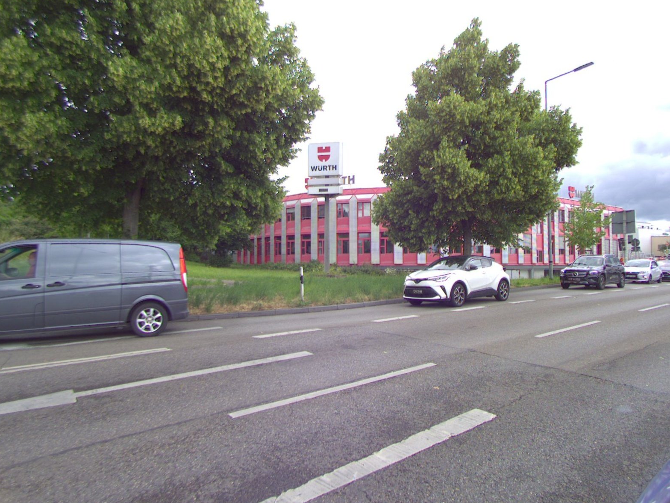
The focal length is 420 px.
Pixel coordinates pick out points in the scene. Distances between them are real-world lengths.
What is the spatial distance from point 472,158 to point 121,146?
14.0 metres

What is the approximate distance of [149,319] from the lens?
821 cm

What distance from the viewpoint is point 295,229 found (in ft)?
143

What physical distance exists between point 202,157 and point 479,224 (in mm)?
13529

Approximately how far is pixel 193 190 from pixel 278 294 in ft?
13.8

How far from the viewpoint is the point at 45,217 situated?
11.9 meters

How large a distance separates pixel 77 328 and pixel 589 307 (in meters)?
12.3

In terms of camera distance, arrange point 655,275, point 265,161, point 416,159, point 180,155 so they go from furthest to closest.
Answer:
point 655,275 → point 416,159 → point 265,161 → point 180,155

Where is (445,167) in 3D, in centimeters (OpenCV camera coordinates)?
(431, -313, 1634)

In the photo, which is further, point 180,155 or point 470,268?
point 470,268

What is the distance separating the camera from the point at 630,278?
25651 mm

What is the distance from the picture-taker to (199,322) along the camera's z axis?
10.1 meters

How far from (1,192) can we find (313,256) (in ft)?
105

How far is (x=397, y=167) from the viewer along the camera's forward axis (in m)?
21.4

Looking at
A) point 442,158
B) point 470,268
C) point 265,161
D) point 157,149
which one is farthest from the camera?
point 442,158

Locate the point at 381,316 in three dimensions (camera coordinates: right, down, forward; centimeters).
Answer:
(111, 147, 997)

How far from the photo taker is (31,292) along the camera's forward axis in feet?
24.2

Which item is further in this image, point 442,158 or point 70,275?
point 442,158

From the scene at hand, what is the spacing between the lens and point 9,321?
726 centimetres

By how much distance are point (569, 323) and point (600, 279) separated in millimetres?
12761

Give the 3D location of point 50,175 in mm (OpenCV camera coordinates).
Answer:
(-7810, -2026, 11830)

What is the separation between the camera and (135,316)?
825cm
